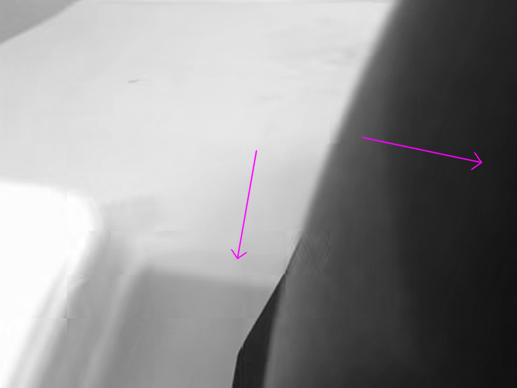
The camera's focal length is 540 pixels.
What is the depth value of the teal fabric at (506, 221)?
8 cm
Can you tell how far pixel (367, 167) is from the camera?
7 cm
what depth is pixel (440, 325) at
7 cm
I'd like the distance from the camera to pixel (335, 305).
8 cm
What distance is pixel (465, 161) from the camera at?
8 cm
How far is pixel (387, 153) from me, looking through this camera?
7 cm
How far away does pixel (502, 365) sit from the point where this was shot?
7 cm
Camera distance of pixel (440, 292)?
7 cm
